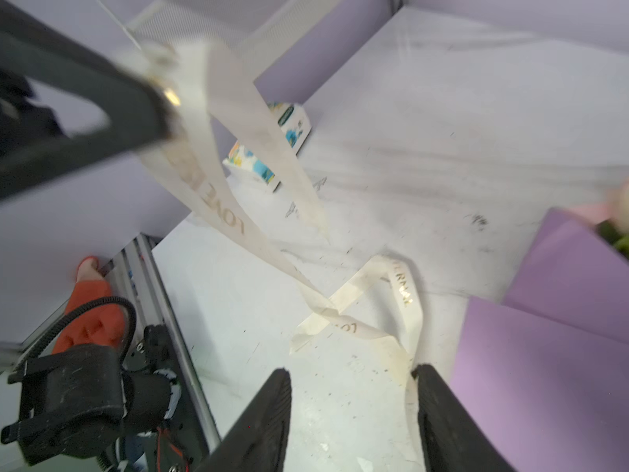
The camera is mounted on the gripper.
Is the gripper more to the left than the small blue-printed carton located at (291, 122) is? (Y/N)
N
Is the gripper more to the left than the looping cream ribbon located at (403, 294) is? (Y/N)
Y
In the gripper's own coordinates, how far up or down is the small blue-printed carton located at (291, 122) from its approach axis? (Unit: centimeters)
Move 3.7cm up.
Along the approach axis only, how far from the fingertips to the small blue-printed carton located at (291, 122)? (Unit: centimeters)
About 40.9cm.
